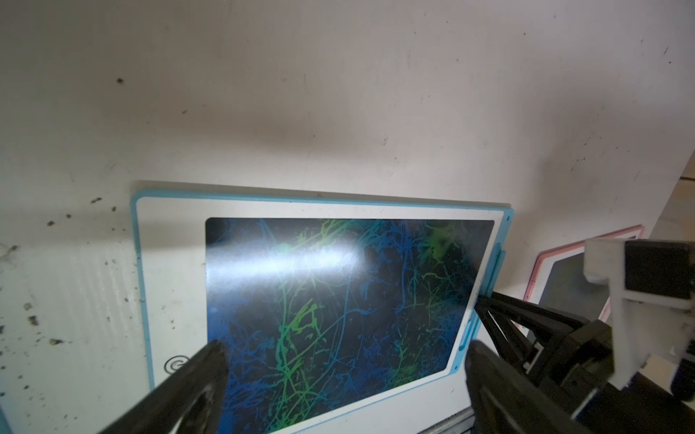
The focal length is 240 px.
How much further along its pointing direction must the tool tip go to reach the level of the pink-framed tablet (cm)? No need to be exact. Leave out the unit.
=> 22
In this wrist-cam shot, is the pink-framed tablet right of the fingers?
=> Yes
